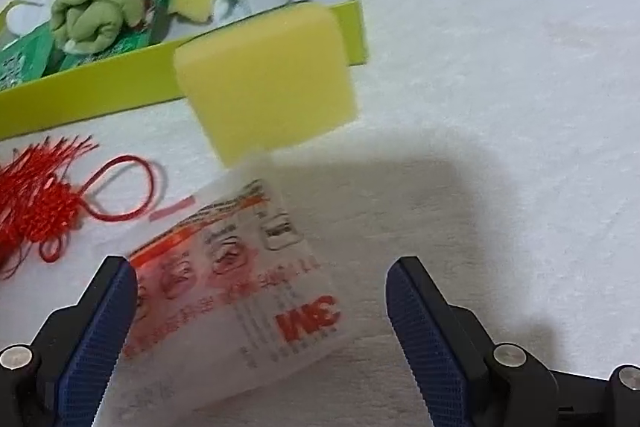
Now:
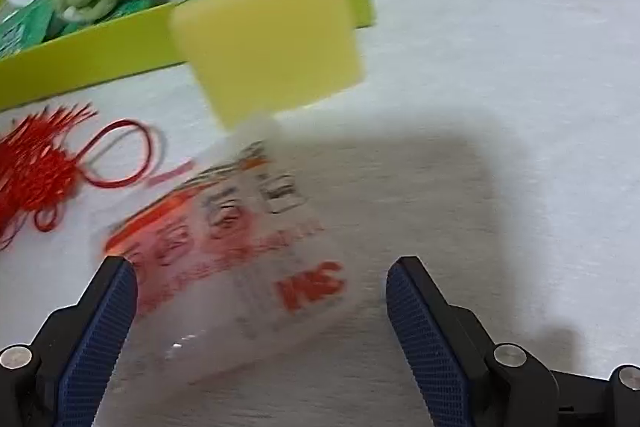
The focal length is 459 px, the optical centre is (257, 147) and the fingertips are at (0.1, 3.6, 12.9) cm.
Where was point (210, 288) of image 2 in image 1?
[213, 321]
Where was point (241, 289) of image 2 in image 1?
[243, 322]
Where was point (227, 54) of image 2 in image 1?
[227, 94]
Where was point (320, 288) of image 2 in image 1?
[316, 321]
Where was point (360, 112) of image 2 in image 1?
[355, 150]
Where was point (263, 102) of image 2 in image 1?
[261, 140]
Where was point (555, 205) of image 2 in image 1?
[542, 239]
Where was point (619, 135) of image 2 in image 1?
[605, 169]
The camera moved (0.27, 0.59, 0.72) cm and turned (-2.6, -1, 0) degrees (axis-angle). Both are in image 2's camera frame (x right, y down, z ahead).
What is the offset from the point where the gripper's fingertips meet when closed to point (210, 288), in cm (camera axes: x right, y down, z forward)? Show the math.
Same point in image 1: (213, 321)
Lens distortion: small
Corrected for the turn = (213, 321) rotated by (2.6, 1, 0) degrees = (222, 297)
Shift in x = 222 - 210 = 12 px
Pixels from centre = 222 - 257 = -35 px
Depth = (focal length × move right - pixels from centre × move ahead) / shift = (459 × 0.27 - (-35) × 0.72) / 12 = (123.93 - (-25.2)) / 12 = 149.13 / 12 = 12.4 cm
Right of the camera ≈ -1.3 cm
Down from the camera ≈ 4.0 cm
From the fingertips = (right, down, depth) - fingertips = (-1.3, 4.0, 12.4) - (0.1, 3.6, 12.9) = (-1.4, 0.4, -0.5) cm
If I closed now, would that point be between the fingertips? yes
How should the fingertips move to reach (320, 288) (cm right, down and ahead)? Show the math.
Same point in image 1: (316, 321)
Lens distortion: too large to triangulate
Depth by eye ≈ 11.3 cm
Right of the camera = (x - centre x) × depth / focal length = (320 - 257) × 11.3 / 459 = 1.6 cm
Down from the camera = (y - centre y) × depth / focal length = (288 - 147) × 11.3 / 459 = 3.5 cm
From the fingertips = (right, down, depth) - fingertips = (1.6, 3.5, 11.3) - (0.1, 3.6, 12.9) = (1.5, -0.1, -1.6) cm
If I closed now, would that point be between the fingertips? yes
